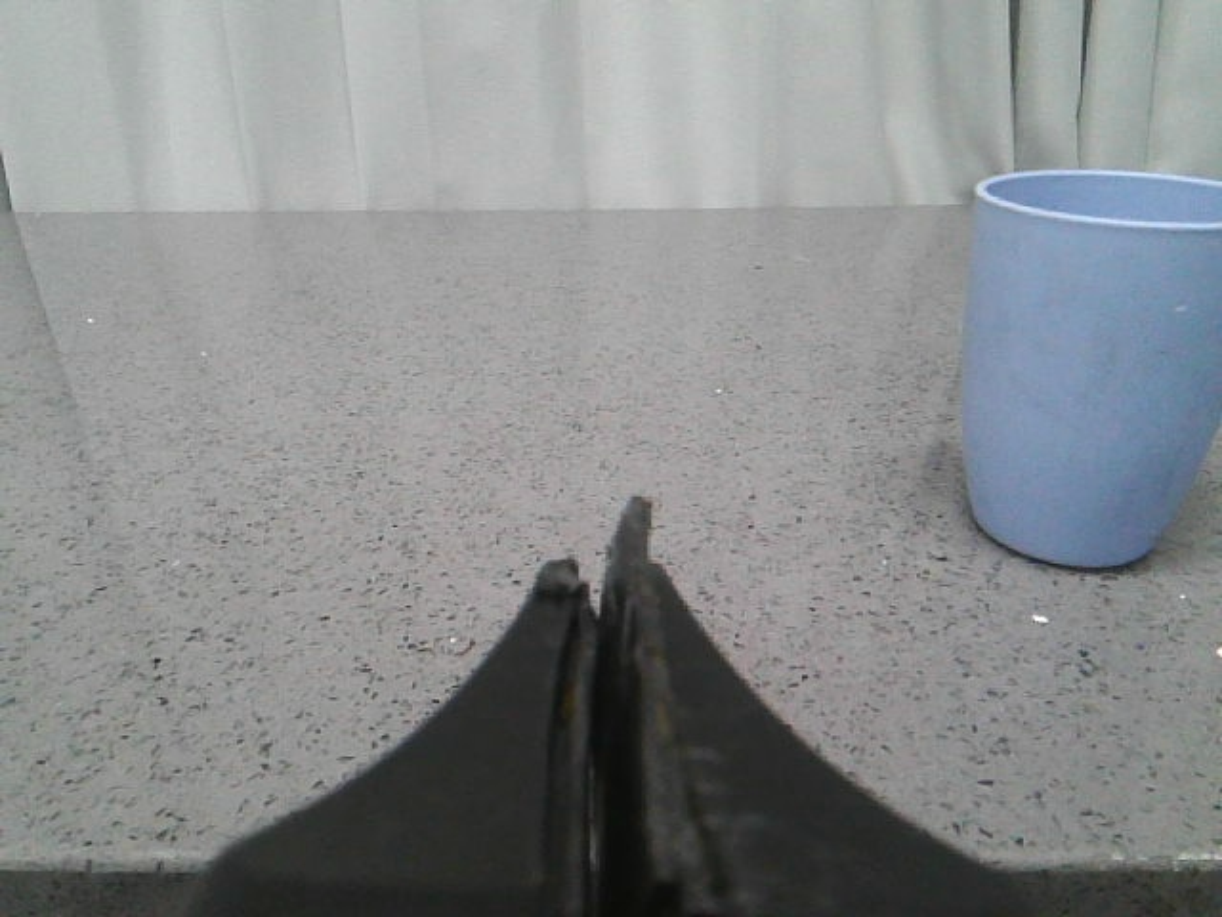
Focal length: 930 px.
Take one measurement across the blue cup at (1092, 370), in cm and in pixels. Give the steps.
True size ~ 12.1 cm
Edges: (1092, 170), (1092, 568)
Size in pixels = 568 - 170 = 398 px
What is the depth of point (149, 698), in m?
0.234
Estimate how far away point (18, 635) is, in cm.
25.9
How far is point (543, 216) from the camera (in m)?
0.746
